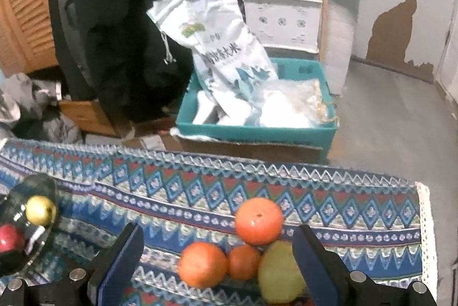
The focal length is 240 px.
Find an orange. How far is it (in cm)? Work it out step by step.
Location: (260, 218)
Endpoints: (234, 221), (282, 221)
Apparent size = 282 - 234 = 48 px
Real size: about 6.4 cm
Distance = focal length * real size / apparent size = 240 * 6.4 / 48 = 32.0 cm
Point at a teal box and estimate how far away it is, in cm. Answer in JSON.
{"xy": [296, 69], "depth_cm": 60.7}
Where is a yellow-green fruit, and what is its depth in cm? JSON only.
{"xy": [279, 276], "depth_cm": 24.6}
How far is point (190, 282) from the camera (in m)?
0.27
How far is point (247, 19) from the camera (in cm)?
56.9
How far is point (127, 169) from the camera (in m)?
0.41
